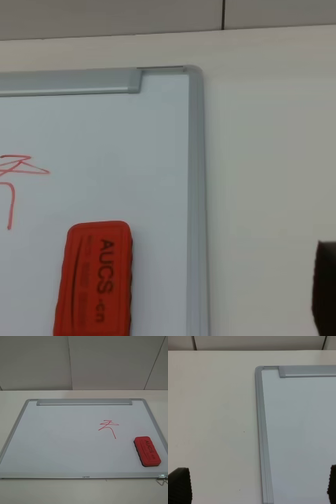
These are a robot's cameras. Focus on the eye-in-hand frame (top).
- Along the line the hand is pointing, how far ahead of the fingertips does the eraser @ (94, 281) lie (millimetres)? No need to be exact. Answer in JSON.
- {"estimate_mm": 220}
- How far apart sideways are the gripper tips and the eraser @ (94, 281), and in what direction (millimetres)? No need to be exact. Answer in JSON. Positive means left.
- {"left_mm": 32}
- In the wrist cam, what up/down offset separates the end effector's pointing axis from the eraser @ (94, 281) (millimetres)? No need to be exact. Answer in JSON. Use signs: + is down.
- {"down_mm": 177}
